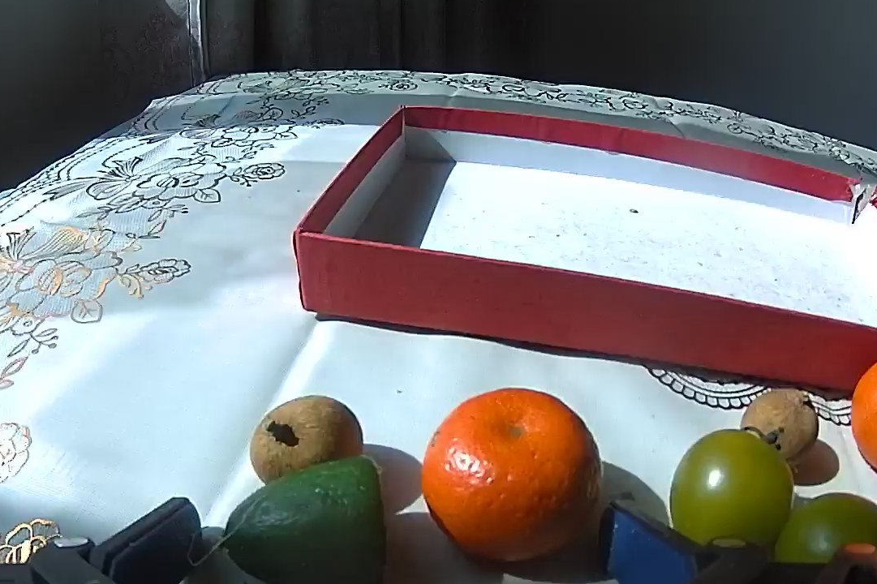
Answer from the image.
Query: If the aim is to nudge the large orange at column 509, row 467 so it ends up nearer the brown round fruit at column 311, row 430, should the gripper contact the large orange at column 509, row 467 on its left or right side from the camera's perspective?
a) left
b) right
Result: b
Query: Going sideways from the right border of the picture to the large orange at column 509, row 467, would the path cross the green avocado-shaped fruit at column 311, row 533's horizontal position?
a) yes
b) no
Result: b
